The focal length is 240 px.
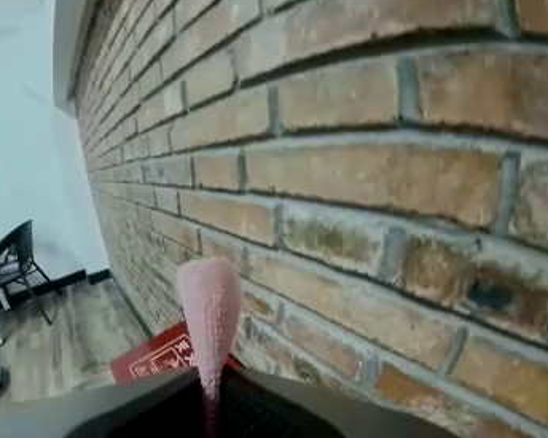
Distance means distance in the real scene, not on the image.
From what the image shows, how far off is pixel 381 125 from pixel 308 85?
0.238 ft

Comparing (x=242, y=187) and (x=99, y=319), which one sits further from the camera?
(x=99, y=319)

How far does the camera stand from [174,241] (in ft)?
1.583

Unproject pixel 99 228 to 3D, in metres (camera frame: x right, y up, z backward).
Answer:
(-1.360, -0.043, -1.564)

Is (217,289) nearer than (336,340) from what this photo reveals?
Yes

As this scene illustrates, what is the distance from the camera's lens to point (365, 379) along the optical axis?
0.217 metres

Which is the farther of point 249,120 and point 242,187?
point 242,187

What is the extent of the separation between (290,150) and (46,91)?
2080mm

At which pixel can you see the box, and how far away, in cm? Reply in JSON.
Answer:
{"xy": [156, 355], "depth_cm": 35.8}

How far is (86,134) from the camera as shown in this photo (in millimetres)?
1086

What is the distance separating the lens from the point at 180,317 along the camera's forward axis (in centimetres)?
58.2

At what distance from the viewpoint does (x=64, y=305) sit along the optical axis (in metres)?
1.242

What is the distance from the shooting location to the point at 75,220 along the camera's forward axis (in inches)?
56.99

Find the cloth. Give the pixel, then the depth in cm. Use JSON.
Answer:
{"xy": [207, 306], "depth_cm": 9.7}

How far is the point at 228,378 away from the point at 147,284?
84.2 centimetres

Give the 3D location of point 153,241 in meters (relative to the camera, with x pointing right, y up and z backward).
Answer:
(-0.322, -0.056, -0.588)

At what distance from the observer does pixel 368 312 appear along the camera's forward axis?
208mm

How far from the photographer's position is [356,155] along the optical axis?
0.191 metres

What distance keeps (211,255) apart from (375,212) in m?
0.269
